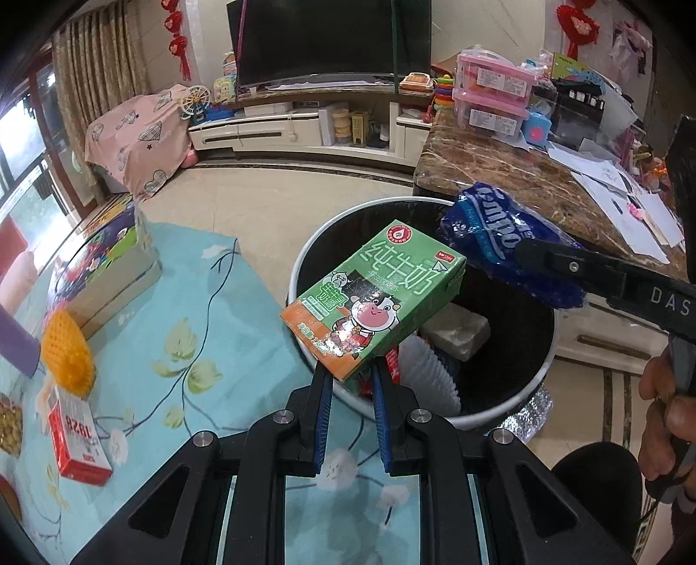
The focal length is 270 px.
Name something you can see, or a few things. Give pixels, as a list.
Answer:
- black trash bin [513,383]

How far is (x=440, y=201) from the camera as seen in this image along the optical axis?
0.22 m

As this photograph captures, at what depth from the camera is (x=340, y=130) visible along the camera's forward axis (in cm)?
108.8

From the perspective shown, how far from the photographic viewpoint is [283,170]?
126.0 centimetres

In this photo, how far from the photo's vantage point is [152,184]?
1.24 m

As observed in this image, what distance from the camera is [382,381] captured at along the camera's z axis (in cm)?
9.7

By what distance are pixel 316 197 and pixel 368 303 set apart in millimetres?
1065

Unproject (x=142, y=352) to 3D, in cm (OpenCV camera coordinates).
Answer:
(-16.8, 4.3, 17.2)

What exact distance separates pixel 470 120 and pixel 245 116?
1230 mm

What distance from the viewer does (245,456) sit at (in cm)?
5.9

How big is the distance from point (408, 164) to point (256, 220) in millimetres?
681

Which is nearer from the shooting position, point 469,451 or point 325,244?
point 469,451

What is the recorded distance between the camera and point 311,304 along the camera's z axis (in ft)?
0.40

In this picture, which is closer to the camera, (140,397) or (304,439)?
(304,439)

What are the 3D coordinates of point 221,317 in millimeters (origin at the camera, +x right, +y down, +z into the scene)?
(-97, 14, 190)

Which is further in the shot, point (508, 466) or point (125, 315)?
point (125, 315)

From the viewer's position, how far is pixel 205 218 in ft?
3.52

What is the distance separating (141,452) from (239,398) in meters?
0.09
